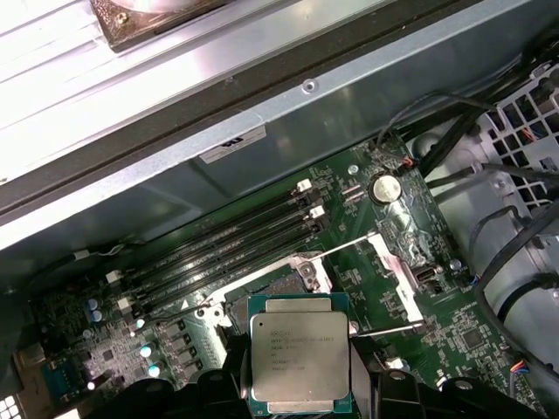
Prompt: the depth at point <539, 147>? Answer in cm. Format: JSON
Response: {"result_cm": 22.2}

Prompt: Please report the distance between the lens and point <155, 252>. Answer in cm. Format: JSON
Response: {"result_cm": 25.5}

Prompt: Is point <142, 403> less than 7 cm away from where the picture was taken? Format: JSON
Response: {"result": false}

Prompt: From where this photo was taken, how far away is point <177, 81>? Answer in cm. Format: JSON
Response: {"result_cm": 28.4}

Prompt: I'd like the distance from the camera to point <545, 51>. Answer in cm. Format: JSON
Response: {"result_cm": 20.4}

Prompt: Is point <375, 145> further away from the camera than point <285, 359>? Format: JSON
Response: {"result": true}

